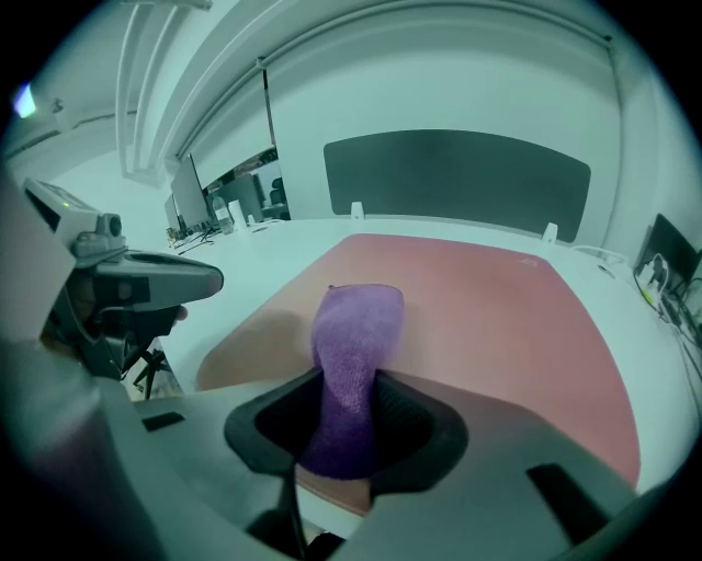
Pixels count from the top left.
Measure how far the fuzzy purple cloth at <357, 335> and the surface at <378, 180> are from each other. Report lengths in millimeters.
Roughly 471 mm.
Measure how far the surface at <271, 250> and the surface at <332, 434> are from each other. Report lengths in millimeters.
Roughly 404 mm.
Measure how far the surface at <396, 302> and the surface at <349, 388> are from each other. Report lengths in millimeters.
Roughly 76 mm.
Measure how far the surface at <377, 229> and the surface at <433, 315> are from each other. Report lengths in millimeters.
Roughly 314 mm.
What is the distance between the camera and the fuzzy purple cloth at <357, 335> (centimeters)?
Roughly 10.8 cm.
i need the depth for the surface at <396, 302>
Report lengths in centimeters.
Roughly 13.5 cm.
